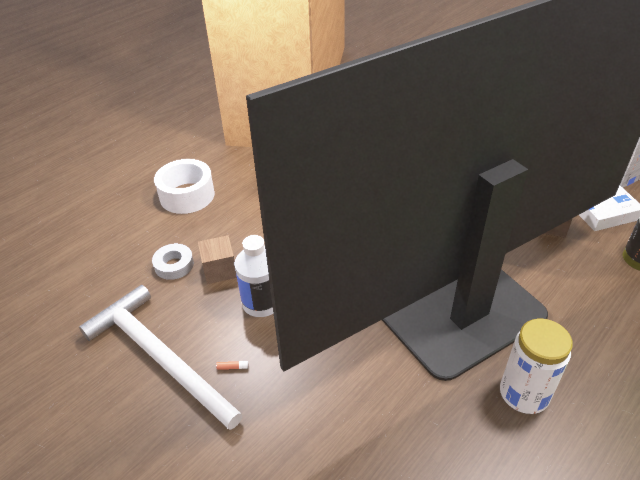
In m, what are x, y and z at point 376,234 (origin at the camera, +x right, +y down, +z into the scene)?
(0.063, -0.006, 0.658)

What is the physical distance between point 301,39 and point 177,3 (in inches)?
35.75

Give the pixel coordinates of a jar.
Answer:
(535,365)

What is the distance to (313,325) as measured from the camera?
69.8cm

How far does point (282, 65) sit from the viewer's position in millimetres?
1092

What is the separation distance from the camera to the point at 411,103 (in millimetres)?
564

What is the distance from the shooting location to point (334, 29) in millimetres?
1329

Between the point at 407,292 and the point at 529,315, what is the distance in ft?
0.762

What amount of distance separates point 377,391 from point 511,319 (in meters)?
0.235

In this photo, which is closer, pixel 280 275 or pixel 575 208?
pixel 280 275

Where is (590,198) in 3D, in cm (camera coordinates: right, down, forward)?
(41.3, -6.3, 90.2)

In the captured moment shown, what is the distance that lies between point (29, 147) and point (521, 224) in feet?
3.310

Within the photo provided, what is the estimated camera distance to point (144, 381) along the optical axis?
2.722 ft

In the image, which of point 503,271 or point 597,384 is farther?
point 503,271

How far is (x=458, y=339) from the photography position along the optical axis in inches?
33.66

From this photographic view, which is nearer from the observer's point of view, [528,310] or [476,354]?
[476,354]

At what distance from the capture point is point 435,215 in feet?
2.296

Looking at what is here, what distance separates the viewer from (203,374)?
83.5 cm
